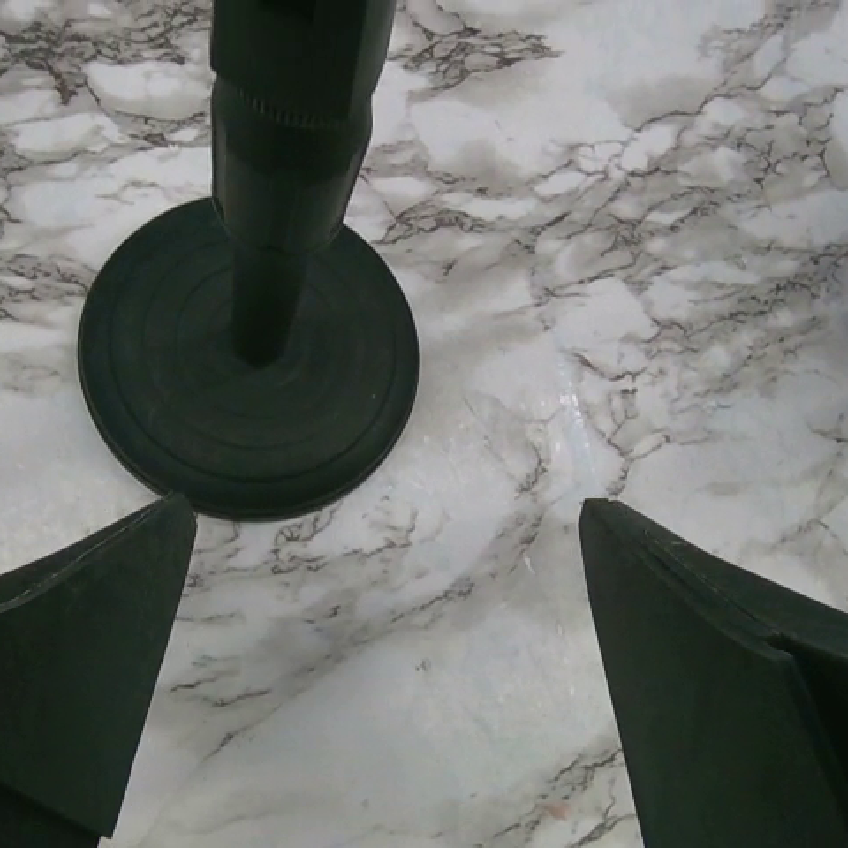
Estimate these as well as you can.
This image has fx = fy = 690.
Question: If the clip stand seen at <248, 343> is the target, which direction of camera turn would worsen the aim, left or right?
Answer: right

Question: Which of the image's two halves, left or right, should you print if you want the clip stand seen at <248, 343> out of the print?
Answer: right

